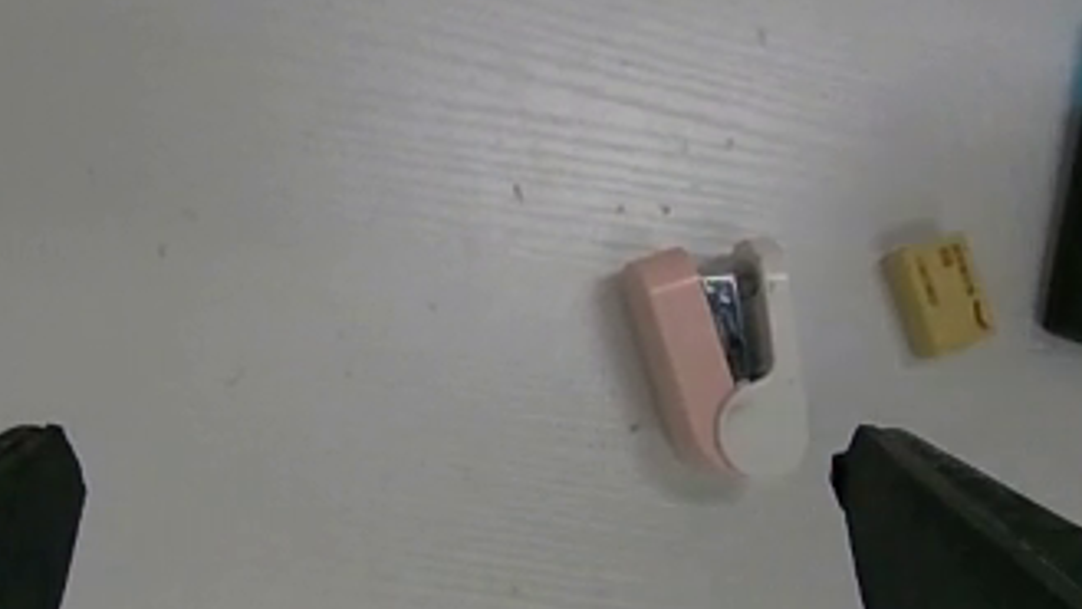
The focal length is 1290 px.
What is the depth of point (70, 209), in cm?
33.2
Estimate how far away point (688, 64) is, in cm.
37.4
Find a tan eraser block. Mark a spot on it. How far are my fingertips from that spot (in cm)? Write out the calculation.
Where the fingertips would meet: pixel (458, 455), depth: about 14.9 cm
Tan eraser block: pixel (942, 304), depth: about 37.2 cm
Forward = object depth - fingertip depth = 37.2 - 14.9 = 22.3 cm
Right of the fingertips: about 13.1 cm
Down from the fingertips: about -1.9 cm
Straight-line distance = sqrt(forward^2 + right^2 + down^2) = sqrt(22.3^2 + 13.1^2 + (-1.9)^2) = 25.9 cm
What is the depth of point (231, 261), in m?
0.340
